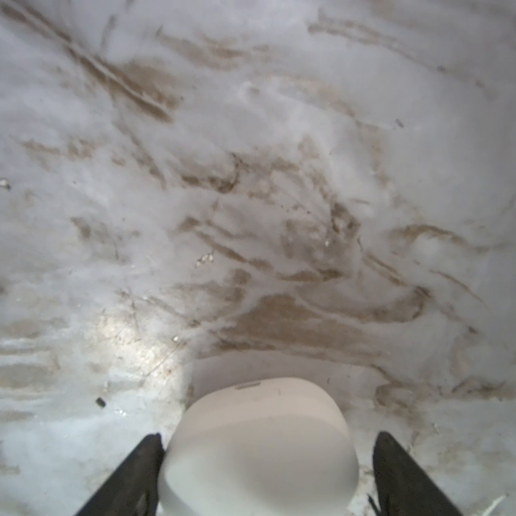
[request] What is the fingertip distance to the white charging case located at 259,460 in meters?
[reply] 0.011
